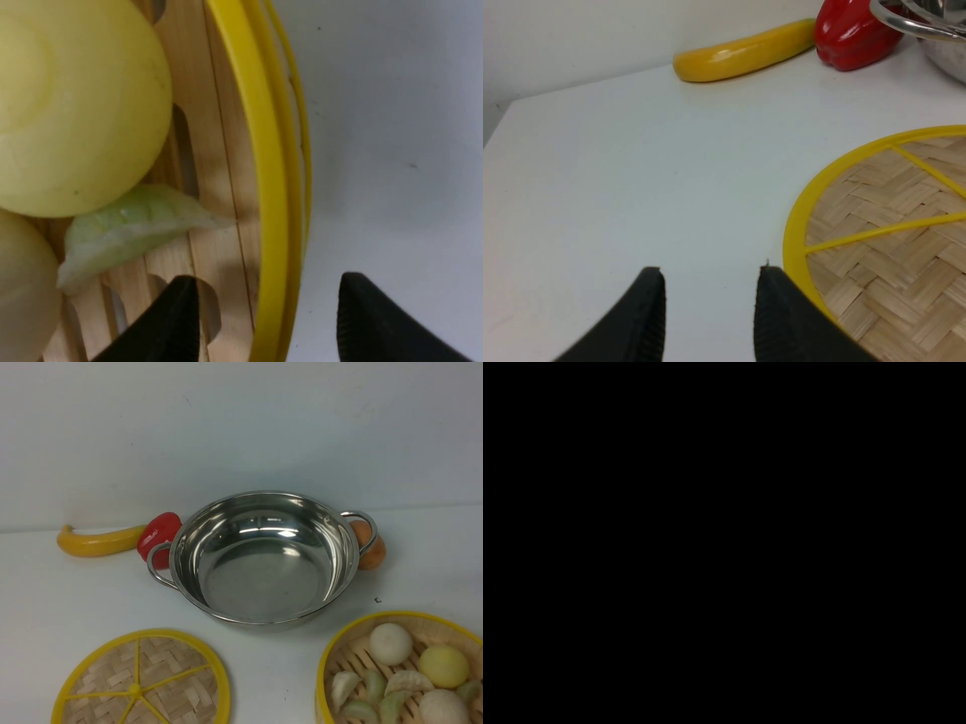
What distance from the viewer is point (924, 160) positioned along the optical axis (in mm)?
314

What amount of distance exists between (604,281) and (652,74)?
0.32 meters

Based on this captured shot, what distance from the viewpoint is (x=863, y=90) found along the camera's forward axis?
43.8 cm

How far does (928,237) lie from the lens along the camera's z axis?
258mm

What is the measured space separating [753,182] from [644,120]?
0.17 metres

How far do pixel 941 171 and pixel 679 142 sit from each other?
223 mm

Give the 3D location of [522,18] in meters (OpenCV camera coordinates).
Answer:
(-0.229, -0.186, 0.511)

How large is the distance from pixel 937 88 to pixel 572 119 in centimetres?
37.1

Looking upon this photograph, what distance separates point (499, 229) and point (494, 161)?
0.407ft

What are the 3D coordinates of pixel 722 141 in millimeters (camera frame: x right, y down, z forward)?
(-2, -36, 415)

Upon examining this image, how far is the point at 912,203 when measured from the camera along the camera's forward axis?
0.28m

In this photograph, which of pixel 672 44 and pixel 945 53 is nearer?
pixel 945 53

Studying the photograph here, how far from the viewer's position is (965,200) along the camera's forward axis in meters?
0.27

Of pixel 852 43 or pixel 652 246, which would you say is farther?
pixel 852 43

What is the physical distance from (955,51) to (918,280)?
0.723ft

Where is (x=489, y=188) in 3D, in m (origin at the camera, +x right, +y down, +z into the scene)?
(-0.227, 0.007, 0.429)

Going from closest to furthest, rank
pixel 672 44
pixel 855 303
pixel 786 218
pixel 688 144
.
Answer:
pixel 855 303, pixel 786 218, pixel 688 144, pixel 672 44

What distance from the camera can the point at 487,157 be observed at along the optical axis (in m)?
0.48

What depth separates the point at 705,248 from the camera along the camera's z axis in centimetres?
31.2

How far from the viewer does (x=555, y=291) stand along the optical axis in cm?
30.7

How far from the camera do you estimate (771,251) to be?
11.75 inches

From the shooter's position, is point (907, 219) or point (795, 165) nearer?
point (907, 219)

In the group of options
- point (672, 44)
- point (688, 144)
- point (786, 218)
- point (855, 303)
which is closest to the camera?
point (855, 303)
